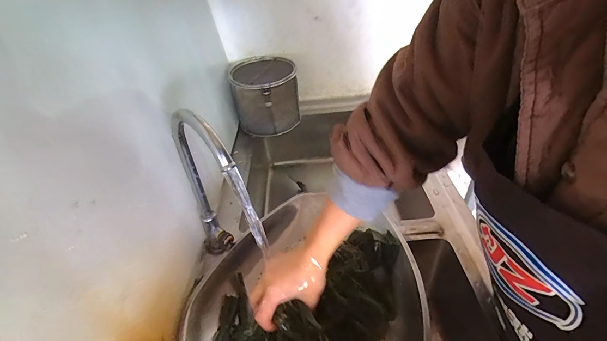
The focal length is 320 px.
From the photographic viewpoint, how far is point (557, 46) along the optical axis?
15.5cm

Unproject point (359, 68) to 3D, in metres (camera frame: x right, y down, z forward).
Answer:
(0.185, -0.335, 1.037)

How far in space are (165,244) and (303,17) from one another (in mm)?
773

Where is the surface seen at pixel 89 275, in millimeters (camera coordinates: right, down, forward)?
(-224, 110, 332)

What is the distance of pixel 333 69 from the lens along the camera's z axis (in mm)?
1028

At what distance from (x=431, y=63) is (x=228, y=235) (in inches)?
17.26

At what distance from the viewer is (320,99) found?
3.553 ft

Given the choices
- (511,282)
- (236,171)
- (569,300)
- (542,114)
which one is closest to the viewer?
(542,114)

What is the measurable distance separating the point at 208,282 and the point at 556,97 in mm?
515

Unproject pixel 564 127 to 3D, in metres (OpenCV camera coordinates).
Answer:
(0.143, -0.024, 0.174)

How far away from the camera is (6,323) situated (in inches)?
9.58

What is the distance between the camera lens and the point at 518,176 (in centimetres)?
20.1

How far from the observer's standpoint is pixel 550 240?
0.618ft

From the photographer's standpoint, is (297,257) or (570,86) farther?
(297,257)

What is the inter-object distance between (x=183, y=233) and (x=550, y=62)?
53.0 cm

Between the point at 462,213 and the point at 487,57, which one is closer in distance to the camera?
the point at 487,57

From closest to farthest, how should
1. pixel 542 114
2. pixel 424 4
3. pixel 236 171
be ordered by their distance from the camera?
1. pixel 542 114
2. pixel 236 171
3. pixel 424 4

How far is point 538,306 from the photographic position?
0.756 feet

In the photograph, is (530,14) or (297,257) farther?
(297,257)

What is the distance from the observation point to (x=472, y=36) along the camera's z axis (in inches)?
9.90

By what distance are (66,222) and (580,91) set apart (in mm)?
416

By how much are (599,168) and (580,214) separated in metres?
0.030

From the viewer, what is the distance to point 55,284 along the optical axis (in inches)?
11.39
